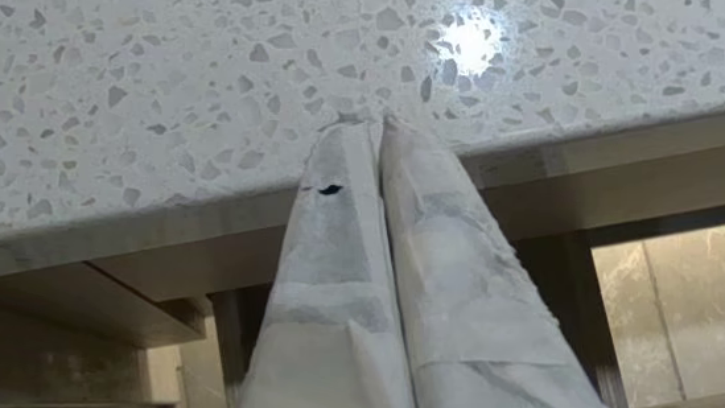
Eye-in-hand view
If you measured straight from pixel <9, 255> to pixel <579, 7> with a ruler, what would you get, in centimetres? 12.6 cm
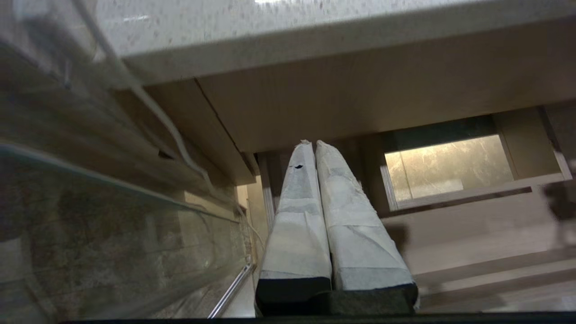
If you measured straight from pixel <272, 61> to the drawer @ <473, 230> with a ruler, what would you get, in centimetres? 74.8 cm
